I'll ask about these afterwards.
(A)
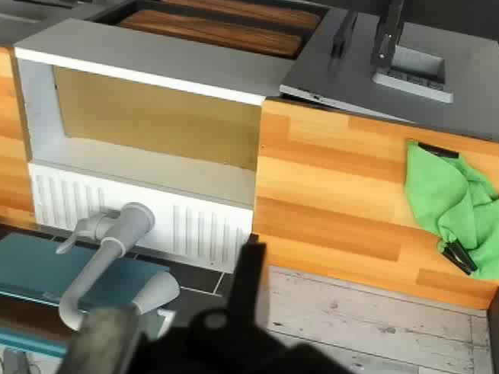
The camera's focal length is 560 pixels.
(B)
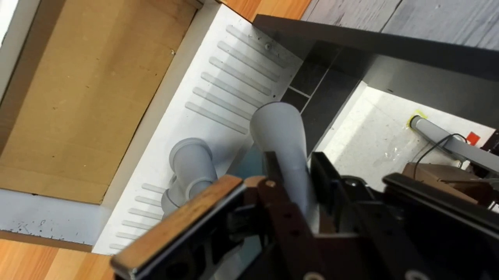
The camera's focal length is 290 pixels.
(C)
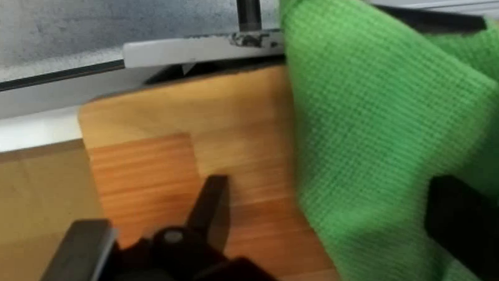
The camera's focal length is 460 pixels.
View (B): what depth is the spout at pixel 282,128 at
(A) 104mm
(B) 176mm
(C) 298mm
(B) 176mm
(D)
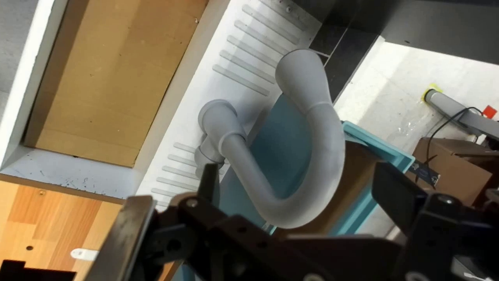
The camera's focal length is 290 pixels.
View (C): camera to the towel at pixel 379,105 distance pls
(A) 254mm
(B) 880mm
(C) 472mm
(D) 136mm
(D) 136mm
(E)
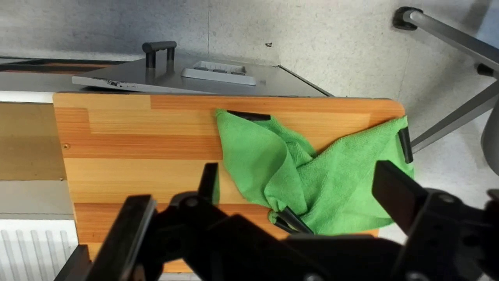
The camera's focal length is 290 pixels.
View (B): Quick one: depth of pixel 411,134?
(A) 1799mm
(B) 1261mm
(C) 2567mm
(B) 1261mm
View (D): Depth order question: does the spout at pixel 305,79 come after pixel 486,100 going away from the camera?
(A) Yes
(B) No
(B) No
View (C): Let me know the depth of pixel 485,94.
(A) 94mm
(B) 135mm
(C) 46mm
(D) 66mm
(B) 135mm
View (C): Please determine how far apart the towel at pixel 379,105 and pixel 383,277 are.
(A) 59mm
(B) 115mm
(A) 59mm
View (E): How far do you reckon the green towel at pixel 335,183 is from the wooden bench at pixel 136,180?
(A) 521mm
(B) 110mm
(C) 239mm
(C) 239mm
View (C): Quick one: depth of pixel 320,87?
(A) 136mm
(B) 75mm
(A) 136mm
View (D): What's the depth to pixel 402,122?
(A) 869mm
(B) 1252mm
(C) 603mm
(B) 1252mm
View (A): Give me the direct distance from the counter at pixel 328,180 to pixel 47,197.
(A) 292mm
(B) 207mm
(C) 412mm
(C) 412mm
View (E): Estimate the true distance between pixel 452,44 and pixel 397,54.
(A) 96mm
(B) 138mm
(B) 138mm
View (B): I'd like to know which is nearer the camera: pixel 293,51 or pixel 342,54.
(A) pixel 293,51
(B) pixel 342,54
(B) pixel 342,54
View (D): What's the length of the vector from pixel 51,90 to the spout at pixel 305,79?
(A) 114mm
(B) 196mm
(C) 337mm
(C) 337mm
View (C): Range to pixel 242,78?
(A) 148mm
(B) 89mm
(A) 148mm
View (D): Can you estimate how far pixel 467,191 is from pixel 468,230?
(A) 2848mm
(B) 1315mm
(B) 1315mm
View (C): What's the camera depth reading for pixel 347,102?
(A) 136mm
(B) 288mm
(A) 136mm
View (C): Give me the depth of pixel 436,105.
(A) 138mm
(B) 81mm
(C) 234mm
(A) 138mm
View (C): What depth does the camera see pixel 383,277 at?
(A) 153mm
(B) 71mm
(A) 153mm
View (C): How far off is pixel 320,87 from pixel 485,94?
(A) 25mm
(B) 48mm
(B) 48mm
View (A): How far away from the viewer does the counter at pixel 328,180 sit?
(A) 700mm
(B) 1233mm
(A) 700mm
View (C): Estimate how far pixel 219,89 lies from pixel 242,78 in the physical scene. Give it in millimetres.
8mm
